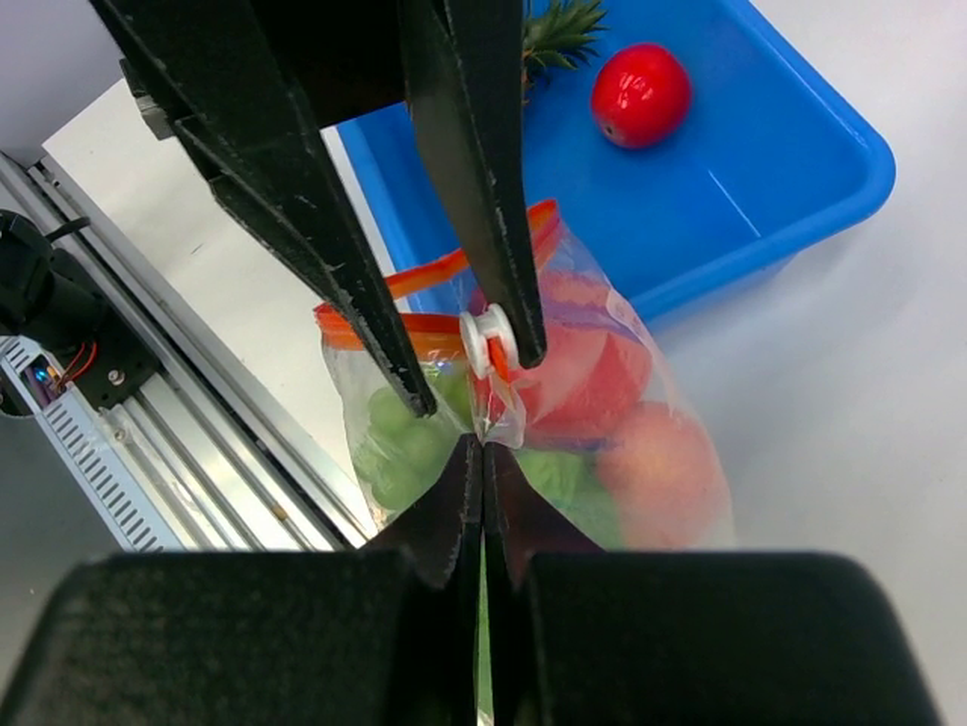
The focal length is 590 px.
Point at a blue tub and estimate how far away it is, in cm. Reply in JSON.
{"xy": [771, 167], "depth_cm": 44.2}
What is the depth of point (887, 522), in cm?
39.8
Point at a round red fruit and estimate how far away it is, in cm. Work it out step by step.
Position in the image: (642, 89)
Edge pixels: (606, 62), (672, 129)
Apparent size = sqrt((672 - 606)**2 + (129 - 62)**2) = 94 px
True size ~ 7.7 cm
Depth = focal length * true size / apparent size = 590 * 7.7 / 94 = 48.3 cm
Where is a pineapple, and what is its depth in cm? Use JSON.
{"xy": [559, 37], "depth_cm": 52.0}
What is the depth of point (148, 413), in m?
0.530
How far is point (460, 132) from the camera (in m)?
0.110
